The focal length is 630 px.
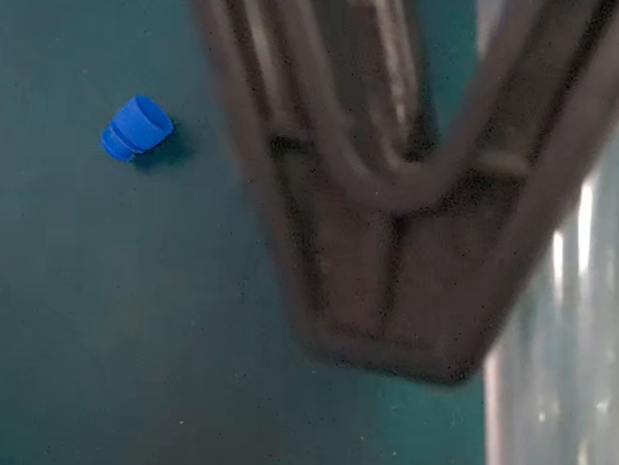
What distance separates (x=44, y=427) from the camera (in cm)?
23.5

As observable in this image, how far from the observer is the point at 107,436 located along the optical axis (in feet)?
0.740

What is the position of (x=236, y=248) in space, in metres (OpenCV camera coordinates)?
(-0.020, 0.005, 0.223)

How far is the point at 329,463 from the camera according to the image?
0.193 meters

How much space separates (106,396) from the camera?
229mm

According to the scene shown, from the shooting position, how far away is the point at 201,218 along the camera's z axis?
0.230 meters

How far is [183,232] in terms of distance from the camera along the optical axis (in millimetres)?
232

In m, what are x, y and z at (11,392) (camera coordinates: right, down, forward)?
(-0.089, 0.048, 0.243)

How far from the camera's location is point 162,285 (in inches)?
9.06

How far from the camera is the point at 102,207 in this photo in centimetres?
24.7

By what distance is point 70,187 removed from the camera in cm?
25.4
